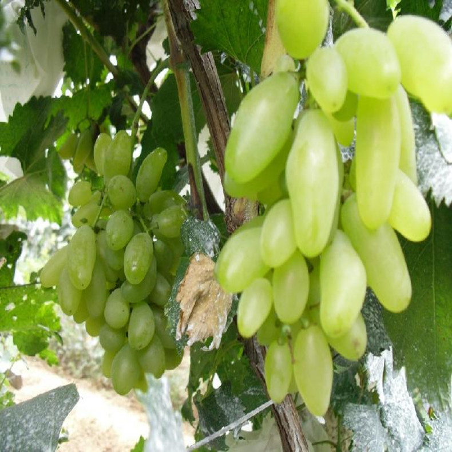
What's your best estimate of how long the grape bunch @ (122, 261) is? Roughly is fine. 17 centimetres
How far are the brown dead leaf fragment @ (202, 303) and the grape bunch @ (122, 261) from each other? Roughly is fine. 10 centimetres
